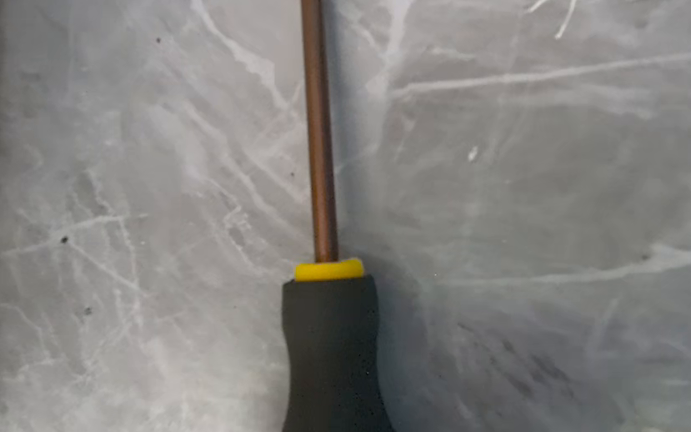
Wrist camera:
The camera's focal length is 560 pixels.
At which pixel can you see the screwdriver, and how far away, in cm? Answer: (337, 422), 10.1 cm
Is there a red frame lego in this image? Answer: no
